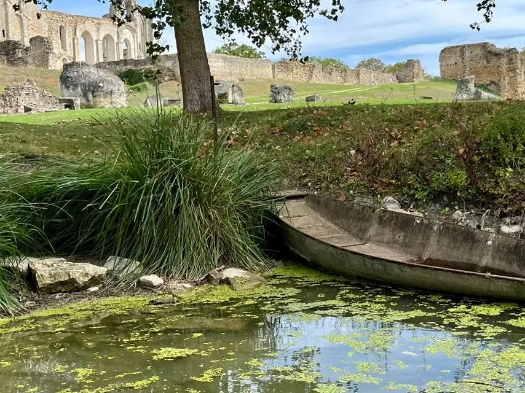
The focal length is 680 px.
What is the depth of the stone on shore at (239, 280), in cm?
576.6
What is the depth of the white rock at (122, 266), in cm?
574.6
